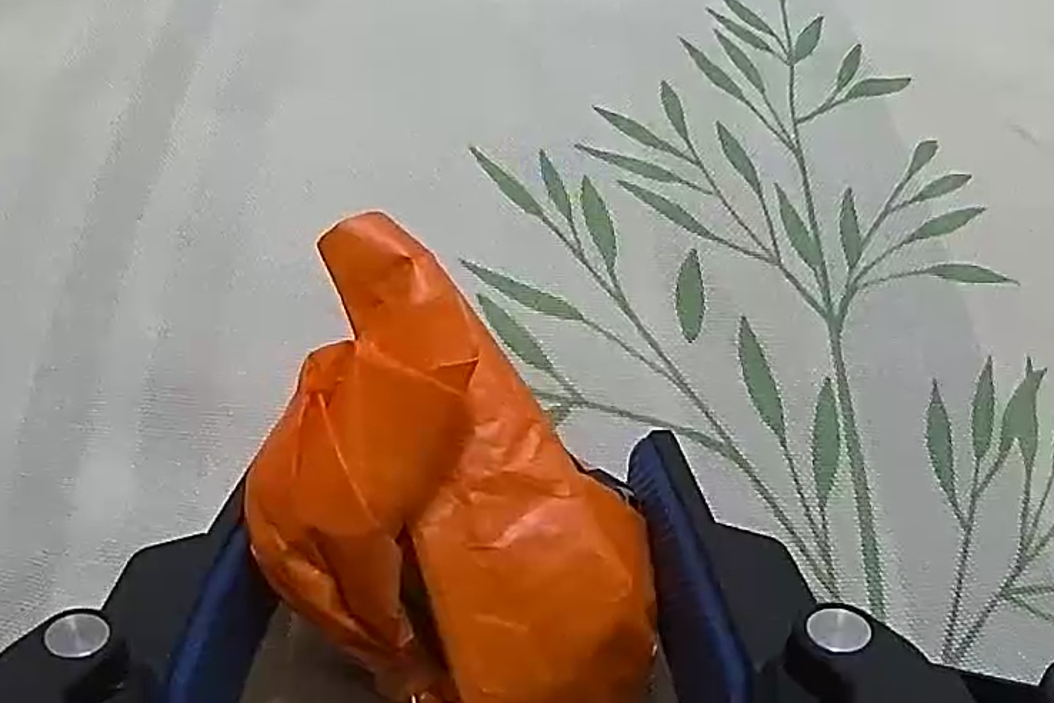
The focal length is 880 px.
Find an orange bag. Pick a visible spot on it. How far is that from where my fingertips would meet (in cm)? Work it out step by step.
Where the fingertips would meet: at (455, 478), depth ≈ 13.1 cm
Orange bag: at (423, 516), depth ≈ 8.9 cm
Forward = object depth − fingertip depth = 8.9 − 13.1 = -4.2 cm
Right of the fingertips ≈ -0.3 cm
Down from the fingertips ≈ -0.7 cm
Straight-line distance = √(forward² + right² + down²) = √((-4.2)² + (-0.3)² + (-0.7)²) = 4.3 cm
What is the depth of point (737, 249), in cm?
15.8
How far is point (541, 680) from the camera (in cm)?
8.3
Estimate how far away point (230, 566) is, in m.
0.088
